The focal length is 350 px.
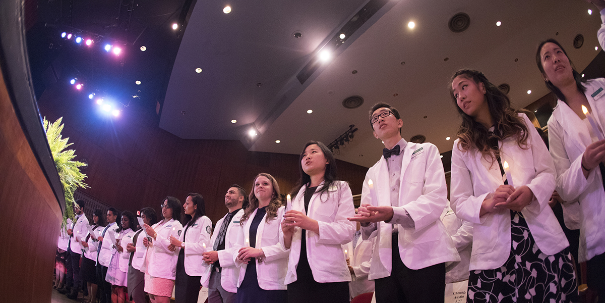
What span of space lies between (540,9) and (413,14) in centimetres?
234

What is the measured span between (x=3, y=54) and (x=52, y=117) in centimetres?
750

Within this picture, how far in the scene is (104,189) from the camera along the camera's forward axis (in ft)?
26.5

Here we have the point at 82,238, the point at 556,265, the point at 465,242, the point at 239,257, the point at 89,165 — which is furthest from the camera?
the point at 89,165

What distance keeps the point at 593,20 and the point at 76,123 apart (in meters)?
10.6

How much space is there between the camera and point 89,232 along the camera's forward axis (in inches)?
233

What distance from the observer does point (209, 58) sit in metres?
7.23

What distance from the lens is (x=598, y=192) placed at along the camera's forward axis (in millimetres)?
1247

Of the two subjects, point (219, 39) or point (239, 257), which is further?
point (219, 39)

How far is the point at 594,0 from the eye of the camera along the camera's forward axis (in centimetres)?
144

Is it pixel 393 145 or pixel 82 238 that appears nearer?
pixel 393 145

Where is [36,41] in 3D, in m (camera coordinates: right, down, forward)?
(-4.69, -1.94, 6.08)

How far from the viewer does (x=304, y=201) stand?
227 centimetres

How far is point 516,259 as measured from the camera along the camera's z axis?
1254mm

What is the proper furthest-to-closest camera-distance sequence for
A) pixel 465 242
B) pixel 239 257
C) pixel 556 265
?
pixel 239 257 → pixel 465 242 → pixel 556 265

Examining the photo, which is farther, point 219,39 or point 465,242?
point 219,39

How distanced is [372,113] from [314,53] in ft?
18.0

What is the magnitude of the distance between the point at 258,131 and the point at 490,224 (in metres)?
8.79

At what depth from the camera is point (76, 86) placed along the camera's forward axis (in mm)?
7602

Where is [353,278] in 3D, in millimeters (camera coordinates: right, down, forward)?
(411, 1019, 2777)

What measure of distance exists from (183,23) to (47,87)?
3.00 metres

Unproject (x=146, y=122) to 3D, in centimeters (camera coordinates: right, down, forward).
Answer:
(-430, -80, 952)

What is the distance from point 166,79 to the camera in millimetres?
8055
